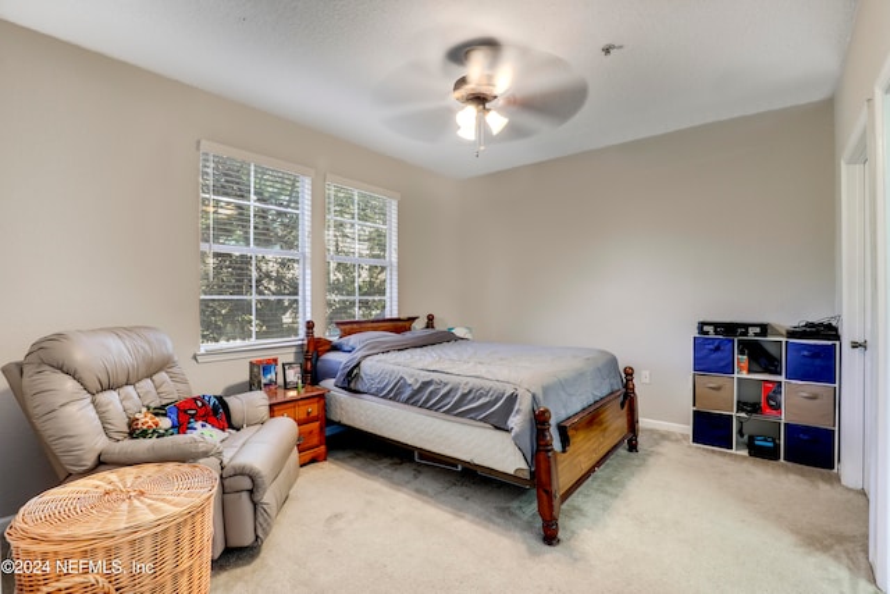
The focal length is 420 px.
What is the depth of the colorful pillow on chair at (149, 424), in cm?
209.4
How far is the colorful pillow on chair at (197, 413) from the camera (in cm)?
234.6
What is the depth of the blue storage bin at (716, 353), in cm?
337.1
